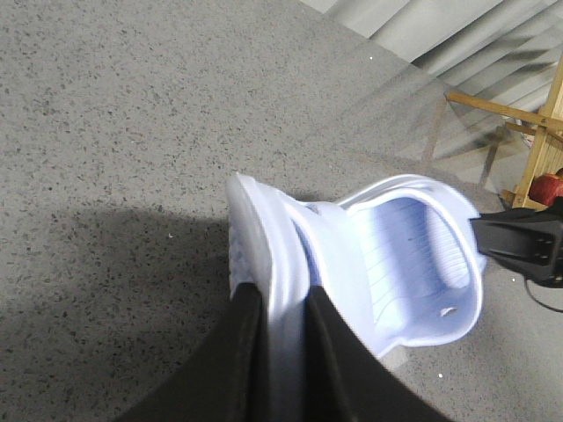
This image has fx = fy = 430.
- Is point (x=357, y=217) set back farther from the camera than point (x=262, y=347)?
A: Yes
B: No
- A
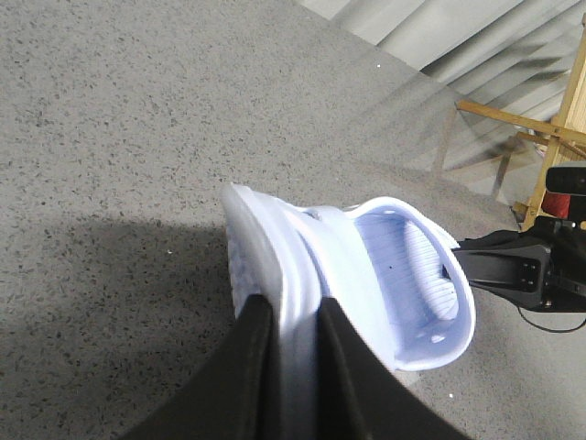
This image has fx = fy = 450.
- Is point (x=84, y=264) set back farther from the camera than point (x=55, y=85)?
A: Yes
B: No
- B
